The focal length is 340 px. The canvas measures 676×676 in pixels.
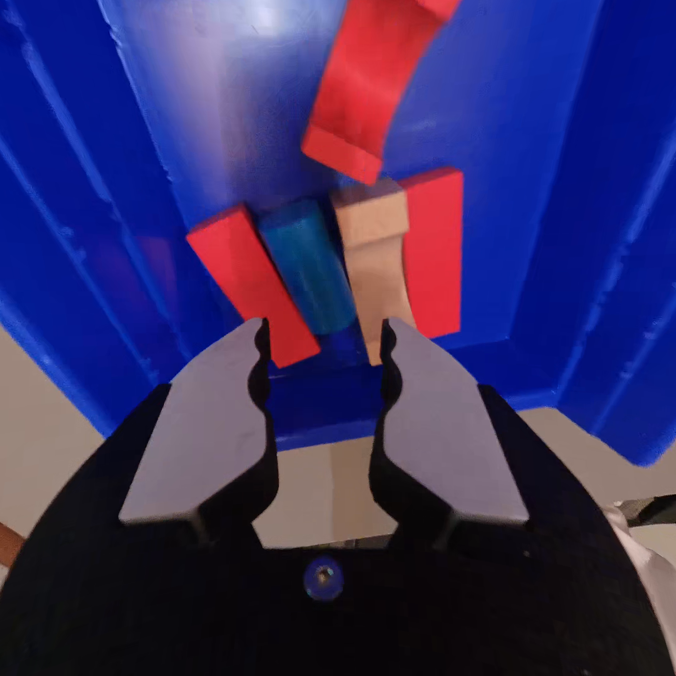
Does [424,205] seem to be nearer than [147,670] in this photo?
No

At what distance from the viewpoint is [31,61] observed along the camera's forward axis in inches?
3.39

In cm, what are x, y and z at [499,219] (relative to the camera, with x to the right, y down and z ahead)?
(8.6, -6.3, 18.5)

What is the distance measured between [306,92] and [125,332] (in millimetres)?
119

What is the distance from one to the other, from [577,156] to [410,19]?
0.097 meters

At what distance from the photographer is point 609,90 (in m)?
0.140

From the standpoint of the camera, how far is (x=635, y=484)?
41.5cm

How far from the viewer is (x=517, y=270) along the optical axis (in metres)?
0.206

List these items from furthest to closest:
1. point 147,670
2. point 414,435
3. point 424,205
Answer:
point 424,205 → point 414,435 → point 147,670

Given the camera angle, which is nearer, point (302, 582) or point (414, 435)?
point (302, 582)

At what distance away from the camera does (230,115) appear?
0.462 ft

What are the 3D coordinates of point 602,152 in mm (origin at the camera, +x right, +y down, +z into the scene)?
(111, -77, 148)

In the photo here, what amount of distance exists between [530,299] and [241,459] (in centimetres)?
20.1

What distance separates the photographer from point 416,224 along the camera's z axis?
0.164 meters

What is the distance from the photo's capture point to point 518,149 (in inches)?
6.51

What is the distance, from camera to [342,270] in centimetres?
16.8

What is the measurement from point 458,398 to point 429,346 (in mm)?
24

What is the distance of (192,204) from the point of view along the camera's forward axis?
158 mm

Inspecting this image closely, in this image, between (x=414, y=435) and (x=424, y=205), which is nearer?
(x=414, y=435)

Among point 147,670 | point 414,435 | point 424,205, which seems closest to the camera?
point 147,670

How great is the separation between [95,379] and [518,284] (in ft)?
0.725

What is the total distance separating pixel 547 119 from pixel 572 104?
1.1cm

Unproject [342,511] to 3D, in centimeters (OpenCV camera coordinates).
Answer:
(0.5, 19.4, 36.6)
